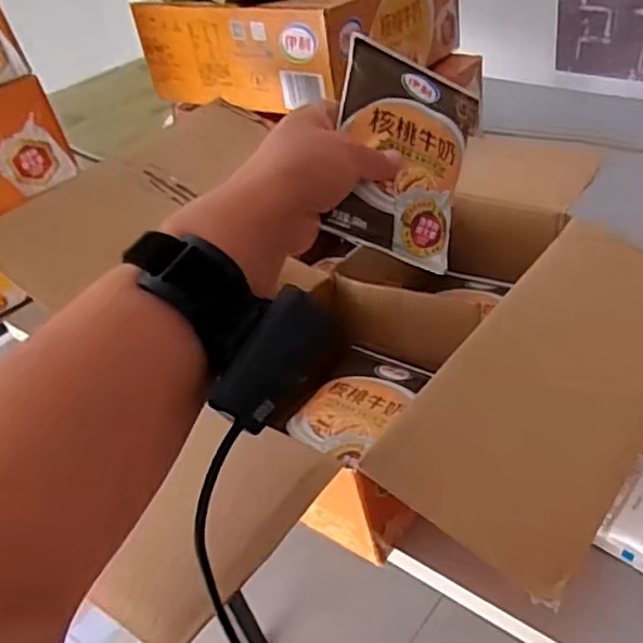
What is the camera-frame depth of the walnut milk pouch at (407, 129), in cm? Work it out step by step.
Edge pixels: (415, 63), (375, 249)
Real size across the view ~ 12.5 cm
Apparent size = sqrt((415 - 375)**2 + (249 - 63)**2) = 190 px
Focal length ~ 680 px
Distance = focal length * real size / apparent size = 680 * 12.5 / 190 = 44.7 cm
